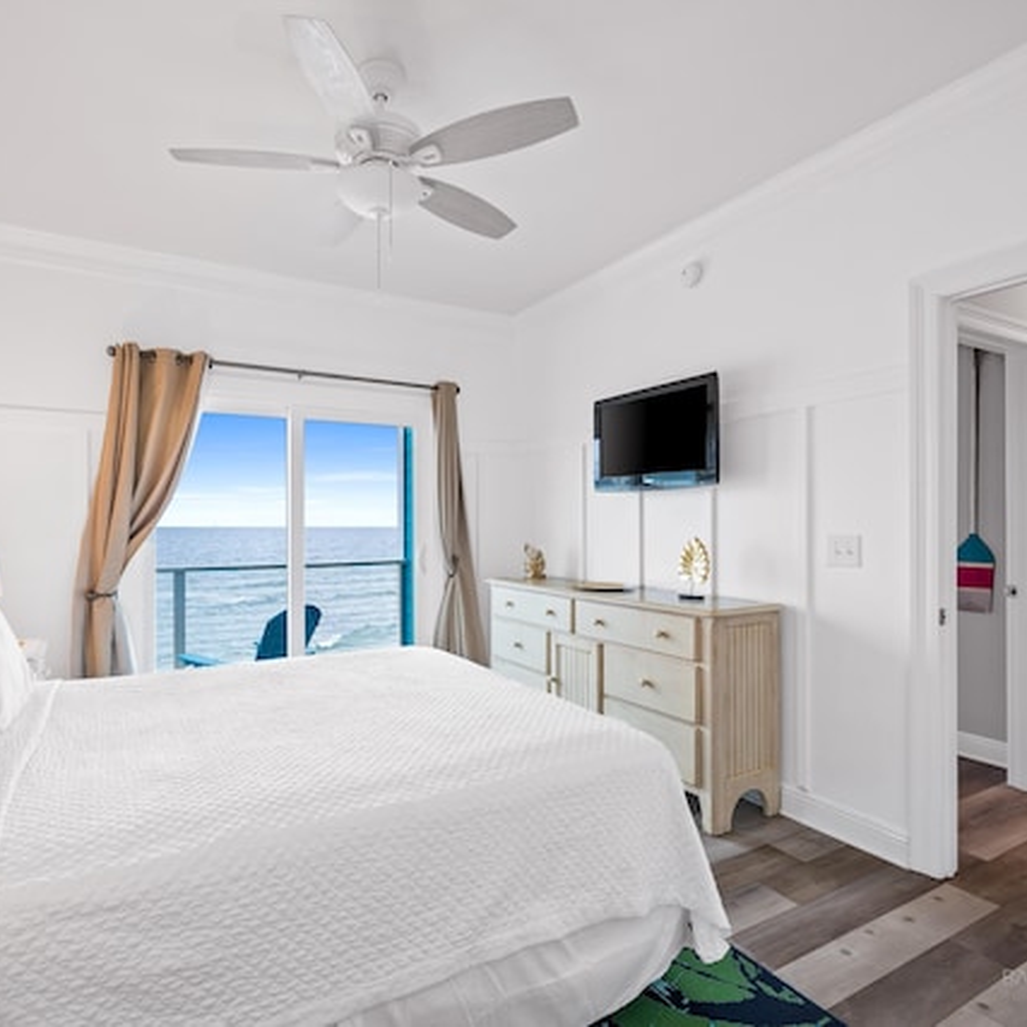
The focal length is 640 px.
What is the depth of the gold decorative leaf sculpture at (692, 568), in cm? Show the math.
Edges: (694, 537), (694, 600)
Physical size ≈ 31.2 cm
Size in the image = 600 - 537 = 63 px
Distance = focal length · physical size / size in the image = 640 · 31.2 / 63 = 317.0 cm
